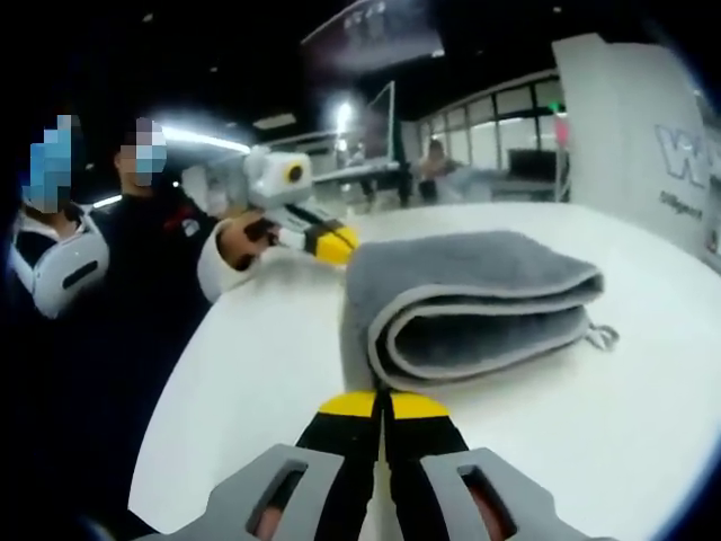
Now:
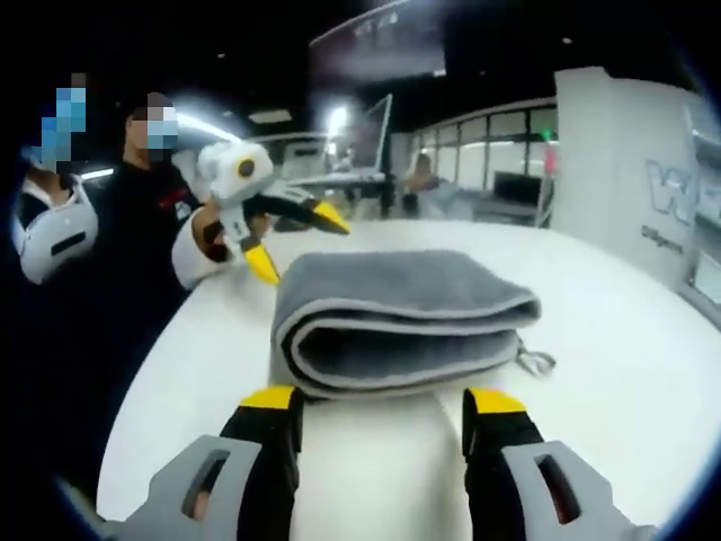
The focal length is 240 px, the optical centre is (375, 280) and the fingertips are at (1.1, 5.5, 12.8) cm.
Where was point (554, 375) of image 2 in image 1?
[619, 349]
